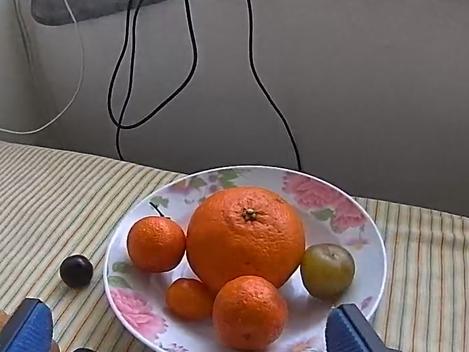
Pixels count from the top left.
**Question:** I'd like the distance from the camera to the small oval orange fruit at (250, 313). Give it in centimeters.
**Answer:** The small oval orange fruit at (250, 313) appears at a camera distance of 18.9 centimeters.

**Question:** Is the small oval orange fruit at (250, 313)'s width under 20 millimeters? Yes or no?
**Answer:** No

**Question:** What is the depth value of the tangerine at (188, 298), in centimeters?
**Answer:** The camera sees the tangerine at (188, 298) at a depth of 23.5 centimeters.

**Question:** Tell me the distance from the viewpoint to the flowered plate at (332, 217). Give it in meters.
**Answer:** The flowered plate at (332, 217) sits 0.276 meters from the camera.

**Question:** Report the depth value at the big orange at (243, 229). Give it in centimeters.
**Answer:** The camera is separated from the big orange at (243, 229) by 22.5 centimeters.

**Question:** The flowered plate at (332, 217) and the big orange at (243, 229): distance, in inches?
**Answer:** The estimated distance from the big orange at (243, 229) to the flowered plate at (332, 217) is 3.5 inches.

